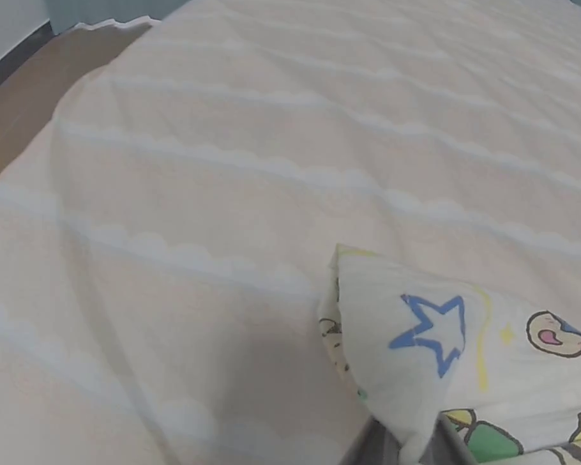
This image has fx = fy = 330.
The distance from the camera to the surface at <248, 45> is 33.2 cm.
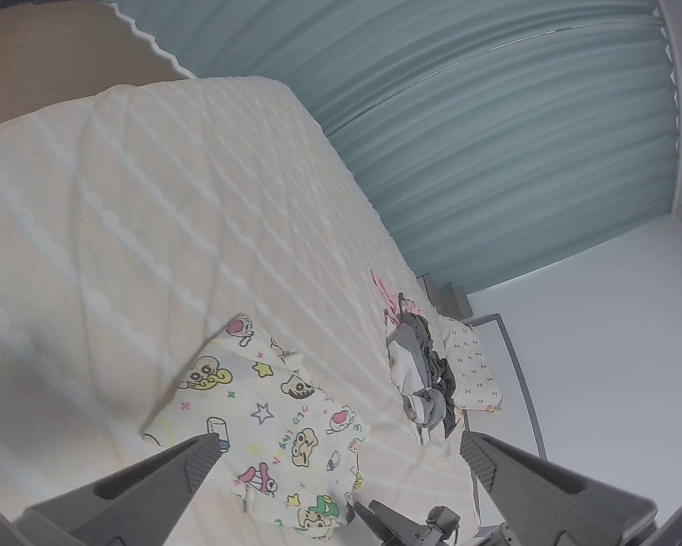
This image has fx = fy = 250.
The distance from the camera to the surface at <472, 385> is 130.3 cm.
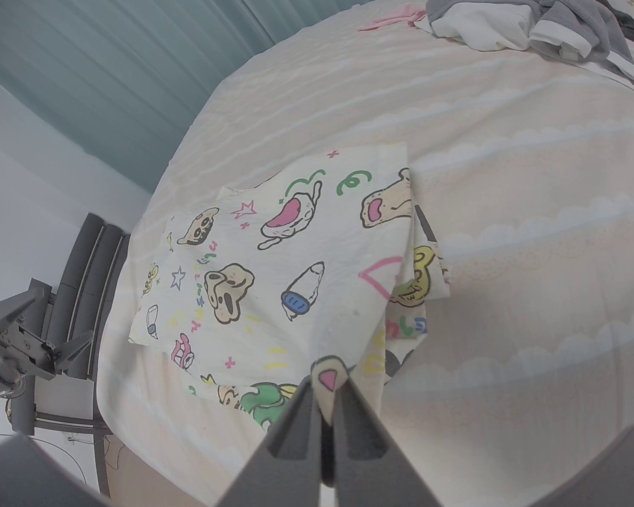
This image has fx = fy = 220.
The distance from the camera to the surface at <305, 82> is 35.7 cm.
